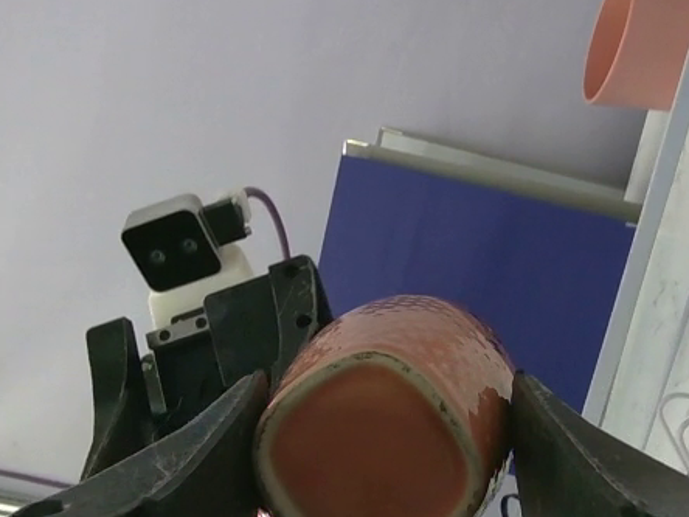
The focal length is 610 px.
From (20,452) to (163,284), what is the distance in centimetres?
73.7

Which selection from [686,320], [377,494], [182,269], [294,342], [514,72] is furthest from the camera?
[514,72]

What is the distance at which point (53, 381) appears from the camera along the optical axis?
874 mm

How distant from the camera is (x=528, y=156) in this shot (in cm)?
71.3

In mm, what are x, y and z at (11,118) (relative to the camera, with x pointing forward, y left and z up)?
(808, 415, 173)

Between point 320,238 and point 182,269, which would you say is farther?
point 320,238

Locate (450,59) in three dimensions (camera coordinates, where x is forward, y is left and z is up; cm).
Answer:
(70.8, -12.4, 22.9)

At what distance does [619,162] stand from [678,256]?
241 millimetres

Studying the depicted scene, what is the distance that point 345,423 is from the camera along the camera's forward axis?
0.384ft

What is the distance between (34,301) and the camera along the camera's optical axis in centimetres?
85.4

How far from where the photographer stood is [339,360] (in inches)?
4.66

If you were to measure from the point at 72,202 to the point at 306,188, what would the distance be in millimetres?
308

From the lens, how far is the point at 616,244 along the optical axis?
55.5 cm

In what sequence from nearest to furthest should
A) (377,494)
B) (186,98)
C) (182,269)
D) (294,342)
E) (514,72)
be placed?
(377,494), (294,342), (182,269), (514,72), (186,98)

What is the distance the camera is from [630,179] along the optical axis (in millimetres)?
635

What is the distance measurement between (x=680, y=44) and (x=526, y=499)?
325 mm

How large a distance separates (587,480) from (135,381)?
0.246m

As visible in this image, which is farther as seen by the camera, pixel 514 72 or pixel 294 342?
pixel 514 72

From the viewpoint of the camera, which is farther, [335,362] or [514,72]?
[514,72]

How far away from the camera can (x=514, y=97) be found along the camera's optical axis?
703 millimetres

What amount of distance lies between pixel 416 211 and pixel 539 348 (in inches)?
7.25

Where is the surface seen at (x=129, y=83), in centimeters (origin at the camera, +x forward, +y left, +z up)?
(77.5, 25.9, 21.1)

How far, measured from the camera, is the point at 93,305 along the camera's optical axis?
84.1cm
